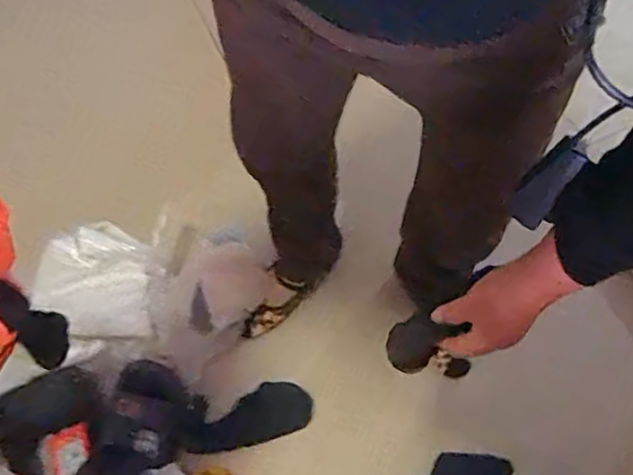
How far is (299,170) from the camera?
35.21 inches

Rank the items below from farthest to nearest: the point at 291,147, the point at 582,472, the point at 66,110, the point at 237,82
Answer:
1. the point at 66,110
2. the point at 582,472
3. the point at 291,147
4. the point at 237,82

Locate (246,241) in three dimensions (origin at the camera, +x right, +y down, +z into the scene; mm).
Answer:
(-124, 9, 1090)

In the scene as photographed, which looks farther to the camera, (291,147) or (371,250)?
(371,250)

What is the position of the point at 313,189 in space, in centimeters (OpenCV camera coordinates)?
(-0.4, -7.3, 93.0)

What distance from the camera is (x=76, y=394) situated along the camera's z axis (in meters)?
1.038

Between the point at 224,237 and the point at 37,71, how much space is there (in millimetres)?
416

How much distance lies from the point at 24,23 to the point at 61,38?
5.7 centimetres

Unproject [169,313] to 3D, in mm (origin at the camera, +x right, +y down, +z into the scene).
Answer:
(-255, 133, 1058)

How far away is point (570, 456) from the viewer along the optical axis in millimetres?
972

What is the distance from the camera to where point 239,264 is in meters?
1.074

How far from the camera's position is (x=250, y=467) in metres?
1.002

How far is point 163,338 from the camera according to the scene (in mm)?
1051

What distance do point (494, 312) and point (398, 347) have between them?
0.110 m

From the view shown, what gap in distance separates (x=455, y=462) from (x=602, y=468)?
239mm

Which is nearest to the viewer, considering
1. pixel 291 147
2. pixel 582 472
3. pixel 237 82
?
pixel 237 82

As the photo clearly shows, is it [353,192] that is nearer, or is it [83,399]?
[83,399]

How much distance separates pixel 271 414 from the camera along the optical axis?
1.048 meters

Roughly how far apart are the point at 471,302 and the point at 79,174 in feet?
2.574

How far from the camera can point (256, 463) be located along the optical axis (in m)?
1.006

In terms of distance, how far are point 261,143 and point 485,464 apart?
635 millimetres

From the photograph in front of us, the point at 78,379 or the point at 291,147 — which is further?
the point at 78,379

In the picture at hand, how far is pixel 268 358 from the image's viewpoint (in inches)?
42.51
